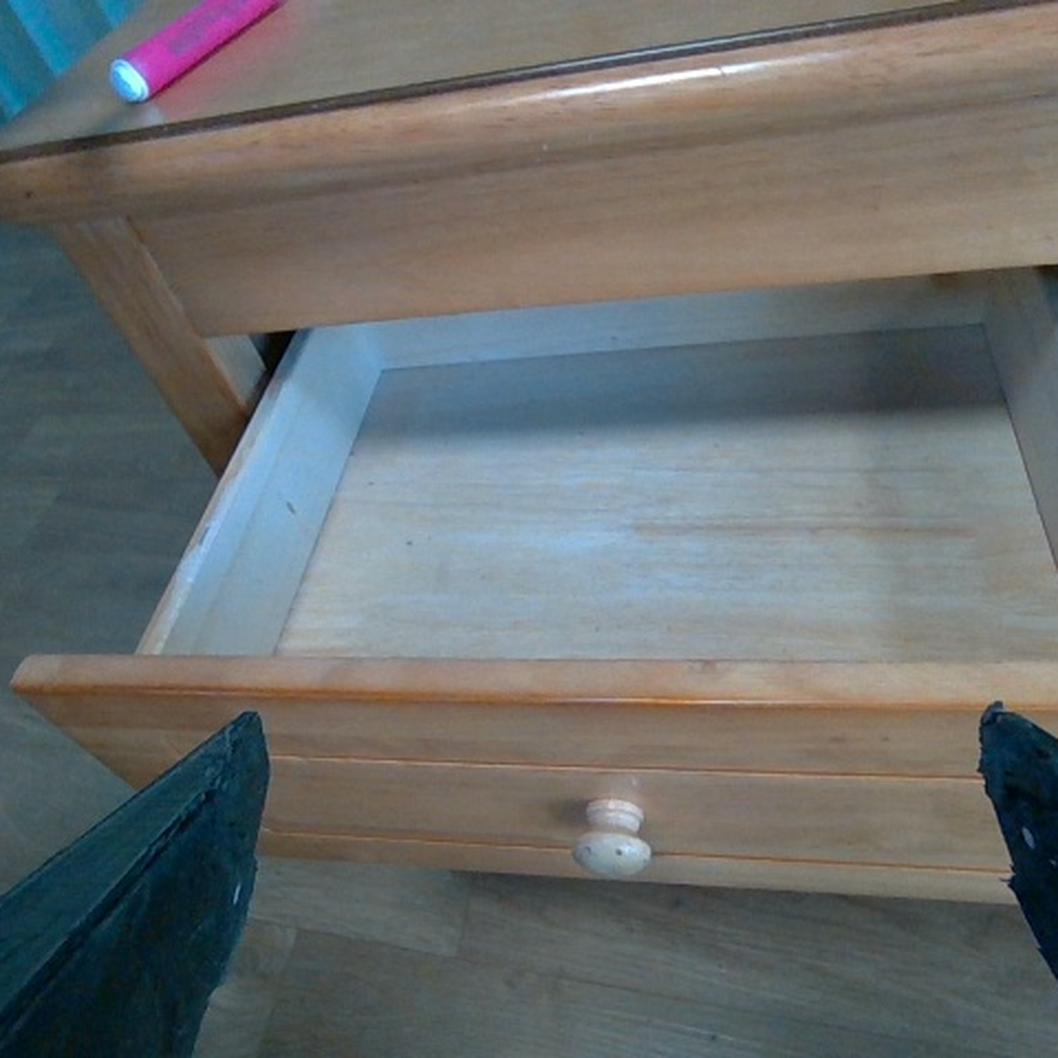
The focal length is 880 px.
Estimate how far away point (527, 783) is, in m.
0.27
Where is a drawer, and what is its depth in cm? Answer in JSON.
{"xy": [710, 560], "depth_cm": 38.5}
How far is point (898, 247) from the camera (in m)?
0.30
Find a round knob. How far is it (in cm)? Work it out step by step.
Location: (609, 849)
Opposite edges: (612, 801), (612, 876)
Size in the image = 876 - 801 = 75 px
Physical size ≈ 2.2 cm
Distance from the camera = focal length * physical size / size in the image = 880 * 2.2 / 75 = 25.8 cm
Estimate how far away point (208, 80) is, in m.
0.32
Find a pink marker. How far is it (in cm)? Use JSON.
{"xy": [137, 78], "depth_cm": 30.8}
